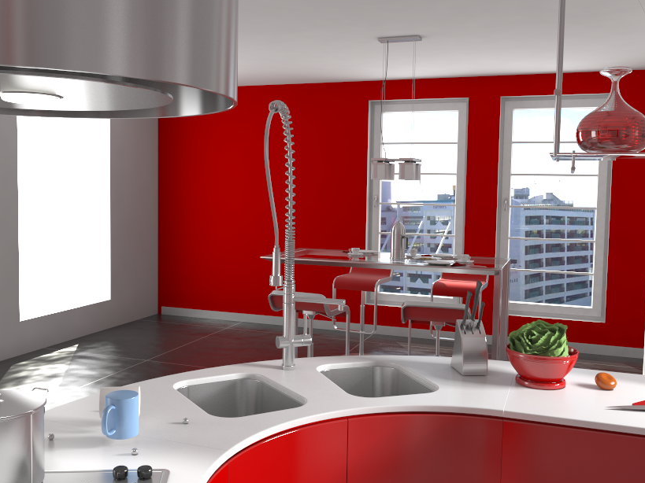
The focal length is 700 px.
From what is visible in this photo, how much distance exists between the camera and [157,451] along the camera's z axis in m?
1.67

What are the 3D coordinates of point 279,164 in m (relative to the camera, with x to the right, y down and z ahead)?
(-0.47, -0.83, 7.50)

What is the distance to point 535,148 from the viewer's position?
6.75 meters

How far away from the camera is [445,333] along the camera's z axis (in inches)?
276

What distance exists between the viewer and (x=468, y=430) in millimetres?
2079

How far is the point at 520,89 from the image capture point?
664cm

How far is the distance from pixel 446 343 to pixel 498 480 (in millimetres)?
4891

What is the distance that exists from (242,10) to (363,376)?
2.66 m

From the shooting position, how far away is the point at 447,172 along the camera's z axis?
7.04 m

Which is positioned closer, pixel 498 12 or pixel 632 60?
pixel 498 12

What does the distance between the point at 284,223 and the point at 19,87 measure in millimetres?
6552

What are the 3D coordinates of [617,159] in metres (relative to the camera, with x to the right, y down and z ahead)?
(0.97, -0.27, 2.31)

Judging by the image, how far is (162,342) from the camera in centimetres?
666

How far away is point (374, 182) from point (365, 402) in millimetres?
5318

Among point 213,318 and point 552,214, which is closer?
point 552,214

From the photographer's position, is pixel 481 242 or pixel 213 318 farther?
pixel 213 318

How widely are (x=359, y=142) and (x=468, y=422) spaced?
5.34 meters

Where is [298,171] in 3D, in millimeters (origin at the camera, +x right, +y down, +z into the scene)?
(-253, -752, 7435)

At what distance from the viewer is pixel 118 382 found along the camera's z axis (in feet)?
17.4

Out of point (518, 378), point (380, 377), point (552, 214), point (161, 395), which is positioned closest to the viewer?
point (161, 395)

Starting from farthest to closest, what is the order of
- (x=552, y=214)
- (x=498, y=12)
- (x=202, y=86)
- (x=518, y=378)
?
(x=552, y=214) → (x=498, y=12) → (x=518, y=378) → (x=202, y=86)

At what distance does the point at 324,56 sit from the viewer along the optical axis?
579cm

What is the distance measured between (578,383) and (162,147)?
641 cm
